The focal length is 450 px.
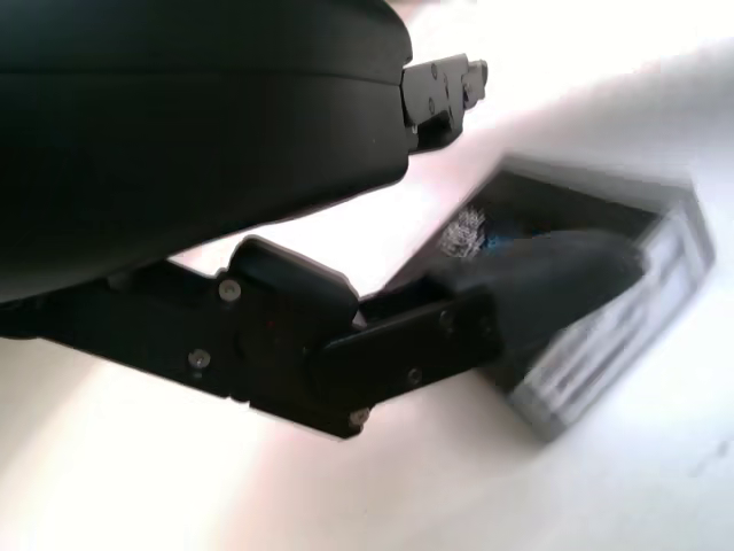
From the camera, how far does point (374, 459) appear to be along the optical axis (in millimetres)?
196

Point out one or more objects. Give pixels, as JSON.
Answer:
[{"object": "box", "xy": [671, 258]}]

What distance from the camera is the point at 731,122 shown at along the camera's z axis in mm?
206
